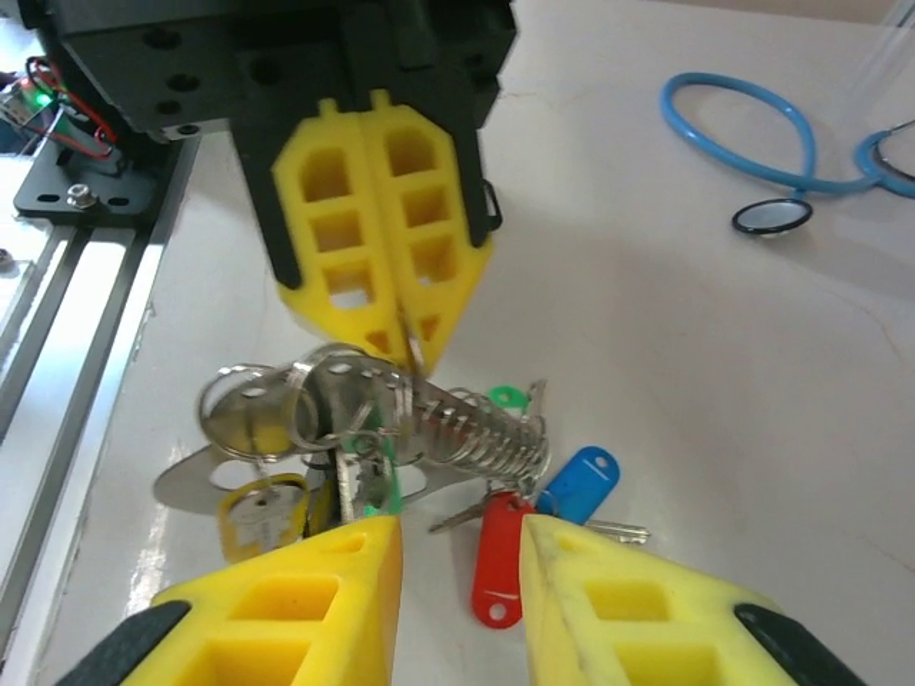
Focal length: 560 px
Which direction, left or right, in the image should the blue tag at x=579, y=488 be carried to place it onto the yellow-headed key at x=259, y=519?
left
To put a marker next to the yellow-headed key at x=259, y=519 on the side farthest from the red tag at x=496, y=565, should it go on the left or right of the yellow-headed key at x=259, y=519 in the photo?
left
Would the blue tag at x=579, y=488 need a longer hook than the yellow-headed key at x=259, y=519 to pull it in to the camera?
yes
